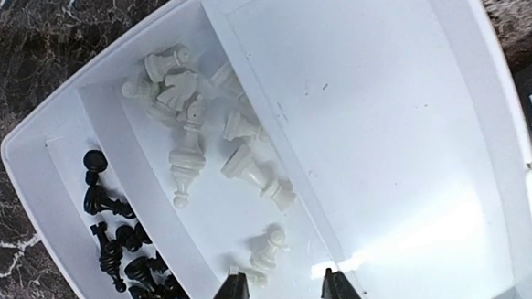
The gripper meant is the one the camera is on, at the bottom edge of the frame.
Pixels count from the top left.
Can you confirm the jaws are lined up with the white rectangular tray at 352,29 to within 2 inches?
no
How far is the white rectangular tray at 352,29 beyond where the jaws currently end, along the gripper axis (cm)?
9.2
